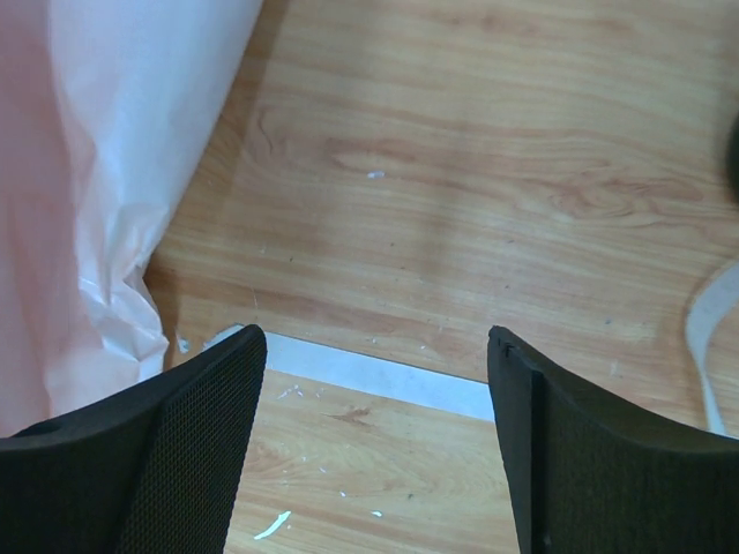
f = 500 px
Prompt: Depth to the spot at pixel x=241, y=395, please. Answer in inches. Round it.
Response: 5 in or so.

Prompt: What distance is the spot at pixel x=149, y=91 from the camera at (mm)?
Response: About 227 mm from the camera.

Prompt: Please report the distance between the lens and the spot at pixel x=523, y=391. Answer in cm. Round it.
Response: Depth: 10 cm.

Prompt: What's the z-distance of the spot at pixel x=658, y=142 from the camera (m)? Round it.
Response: The spot at pixel x=658, y=142 sits about 0.26 m away.

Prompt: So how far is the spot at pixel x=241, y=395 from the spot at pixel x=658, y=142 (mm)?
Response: Roughly 252 mm in a straight line.

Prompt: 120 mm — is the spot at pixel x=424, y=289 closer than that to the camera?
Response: No

